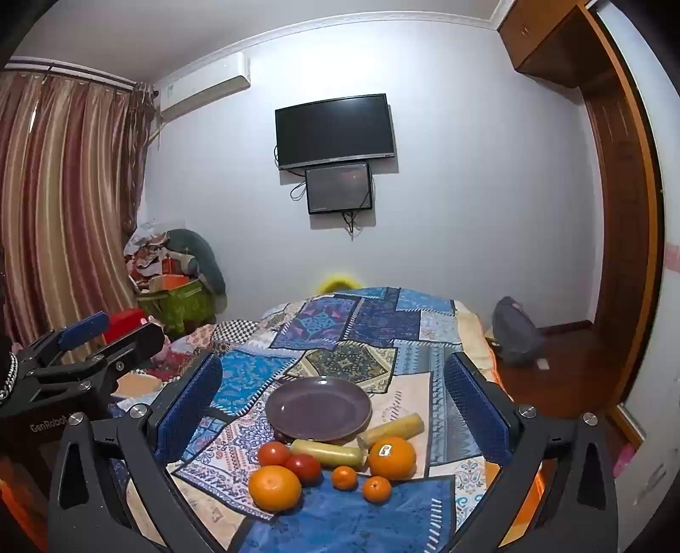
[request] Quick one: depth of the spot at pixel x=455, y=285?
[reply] about 1.60 metres
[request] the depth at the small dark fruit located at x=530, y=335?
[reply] I don't see the small dark fruit anywhere in the frame.
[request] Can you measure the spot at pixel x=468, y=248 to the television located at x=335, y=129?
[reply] about 1.12 metres
